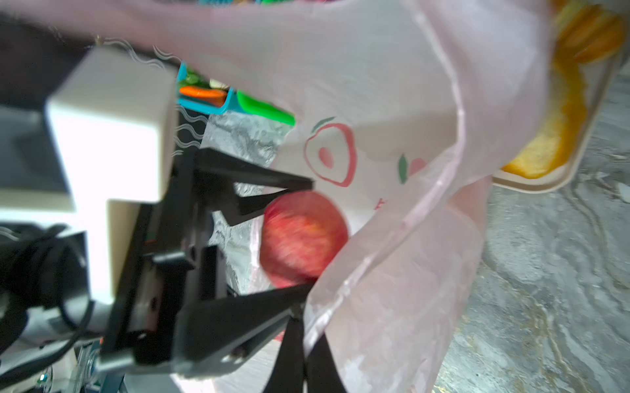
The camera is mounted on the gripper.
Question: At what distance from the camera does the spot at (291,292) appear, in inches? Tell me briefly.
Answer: In this image, the depth of the spot at (291,292) is roughly 4.2 inches.

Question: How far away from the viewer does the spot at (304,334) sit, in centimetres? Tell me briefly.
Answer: The distance from the camera to the spot at (304,334) is 7.4 centimetres.

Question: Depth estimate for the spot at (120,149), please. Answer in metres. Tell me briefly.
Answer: The spot at (120,149) sits 0.050 metres from the camera.

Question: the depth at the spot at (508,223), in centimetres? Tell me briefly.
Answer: The camera sees the spot at (508,223) at a depth of 27.7 centimetres.

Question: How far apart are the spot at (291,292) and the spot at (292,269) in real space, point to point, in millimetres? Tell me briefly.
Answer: The spot at (291,292) and the spot at (292,269) are 14 millimetres apart.

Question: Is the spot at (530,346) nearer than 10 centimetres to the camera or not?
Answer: nope

